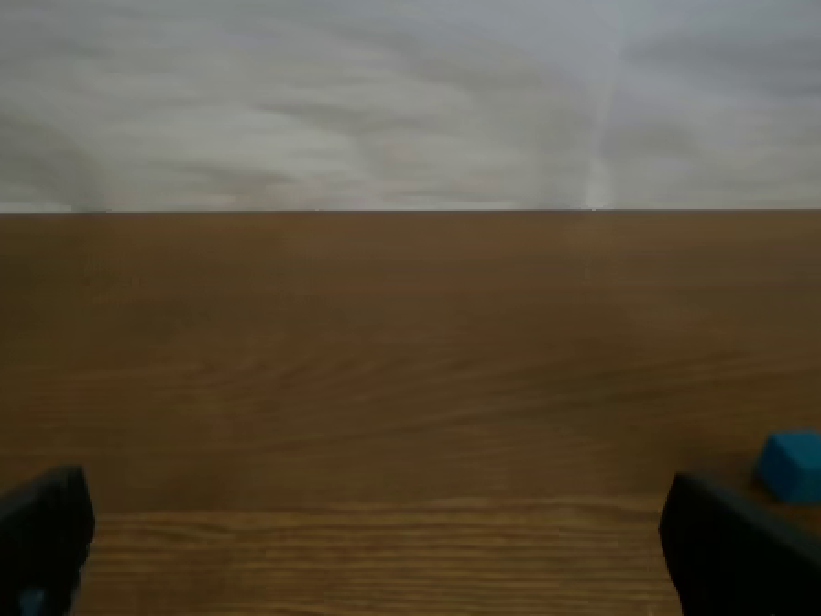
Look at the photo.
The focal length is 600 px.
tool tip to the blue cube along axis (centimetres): 17.5
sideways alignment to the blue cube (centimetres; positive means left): -21.1
